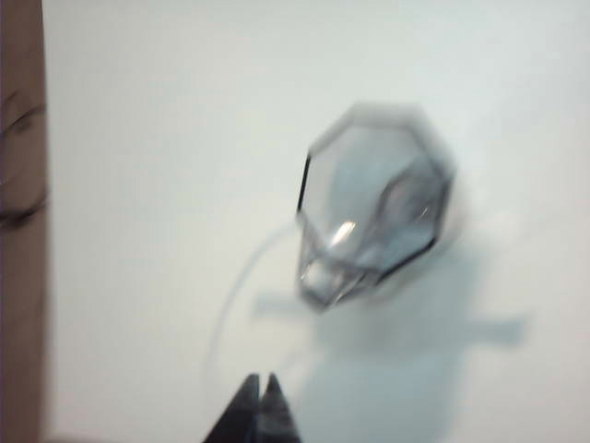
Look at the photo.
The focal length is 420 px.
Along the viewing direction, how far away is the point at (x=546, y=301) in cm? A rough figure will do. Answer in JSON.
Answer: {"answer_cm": 25}
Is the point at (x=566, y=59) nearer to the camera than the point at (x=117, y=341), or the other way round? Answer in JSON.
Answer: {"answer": "point at (x=566, y=59)"}
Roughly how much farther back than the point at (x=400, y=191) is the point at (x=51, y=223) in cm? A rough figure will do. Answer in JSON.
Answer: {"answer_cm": 33}
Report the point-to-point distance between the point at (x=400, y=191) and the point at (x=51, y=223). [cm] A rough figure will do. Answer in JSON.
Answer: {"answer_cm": 49}
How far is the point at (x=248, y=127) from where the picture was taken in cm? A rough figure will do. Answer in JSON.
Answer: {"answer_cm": 37}
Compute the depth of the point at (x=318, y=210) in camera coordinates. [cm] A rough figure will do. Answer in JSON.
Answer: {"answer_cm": 22}
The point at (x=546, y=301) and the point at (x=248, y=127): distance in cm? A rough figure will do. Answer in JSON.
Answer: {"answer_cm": 26}
